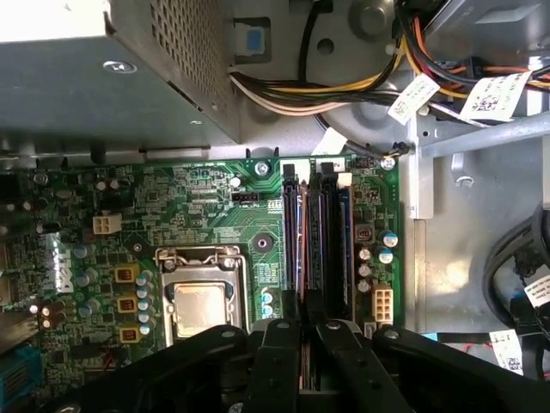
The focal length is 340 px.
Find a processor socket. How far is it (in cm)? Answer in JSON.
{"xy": [203, 279], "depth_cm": 19.9}
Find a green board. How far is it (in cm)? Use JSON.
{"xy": [173, 204], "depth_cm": 20.1}
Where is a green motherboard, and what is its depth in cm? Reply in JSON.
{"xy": [98, 238], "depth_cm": 20.4}
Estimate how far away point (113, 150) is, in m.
0.20
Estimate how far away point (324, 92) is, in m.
0.19
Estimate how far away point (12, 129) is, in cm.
12.7
